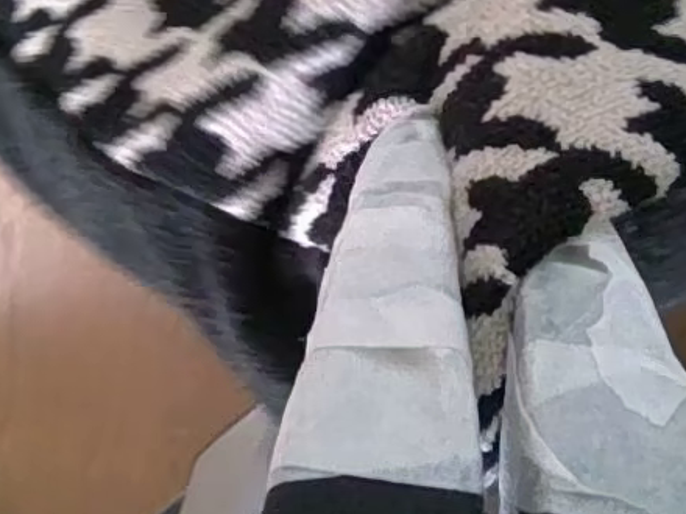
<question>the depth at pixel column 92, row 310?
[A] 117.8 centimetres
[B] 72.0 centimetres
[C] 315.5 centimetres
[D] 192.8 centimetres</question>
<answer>[A]</answer>
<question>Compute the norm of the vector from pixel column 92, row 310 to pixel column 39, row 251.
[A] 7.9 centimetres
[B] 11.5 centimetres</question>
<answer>[B]</answer>
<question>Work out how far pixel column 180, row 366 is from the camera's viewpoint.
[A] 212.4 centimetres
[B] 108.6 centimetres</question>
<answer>[B]</answer>
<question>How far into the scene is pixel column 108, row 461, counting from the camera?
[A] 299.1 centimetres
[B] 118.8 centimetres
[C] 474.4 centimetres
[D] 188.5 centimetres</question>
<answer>[B]</answer>
